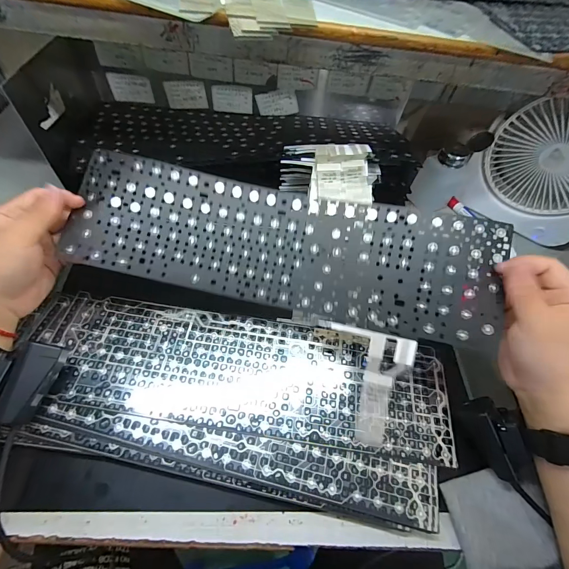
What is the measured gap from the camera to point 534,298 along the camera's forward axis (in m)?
0.26

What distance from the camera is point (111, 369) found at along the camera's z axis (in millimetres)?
320

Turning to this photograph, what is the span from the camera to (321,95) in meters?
0.48

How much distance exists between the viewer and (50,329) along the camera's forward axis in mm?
336

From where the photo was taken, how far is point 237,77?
45.8 centimetres

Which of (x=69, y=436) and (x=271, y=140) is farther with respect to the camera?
(x=271, y=140)

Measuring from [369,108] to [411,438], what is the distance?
472mm

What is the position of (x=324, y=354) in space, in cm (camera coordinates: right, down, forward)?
(4.5, 7.7, 34.5)

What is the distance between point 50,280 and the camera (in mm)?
328

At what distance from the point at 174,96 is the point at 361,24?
1.067ft

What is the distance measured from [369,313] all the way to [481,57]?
25.4cm

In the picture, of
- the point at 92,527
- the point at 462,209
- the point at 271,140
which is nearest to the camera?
the point at 92,527

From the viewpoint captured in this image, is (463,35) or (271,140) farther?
(271,140)

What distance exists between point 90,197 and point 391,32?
1.043 ft

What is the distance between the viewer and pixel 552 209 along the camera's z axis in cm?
46.9

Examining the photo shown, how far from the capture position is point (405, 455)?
11.81 inches

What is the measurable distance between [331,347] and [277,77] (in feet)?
1.28

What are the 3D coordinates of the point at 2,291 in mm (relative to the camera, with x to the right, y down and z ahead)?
(-248, 6, 275)

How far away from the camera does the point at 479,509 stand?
0.29m

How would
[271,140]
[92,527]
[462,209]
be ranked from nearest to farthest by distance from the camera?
[92,527] < [271,140] < [462,209]

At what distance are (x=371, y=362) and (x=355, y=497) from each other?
11.9 cm

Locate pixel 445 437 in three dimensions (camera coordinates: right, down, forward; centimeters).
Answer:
(16.2, 15.4, 31.4)
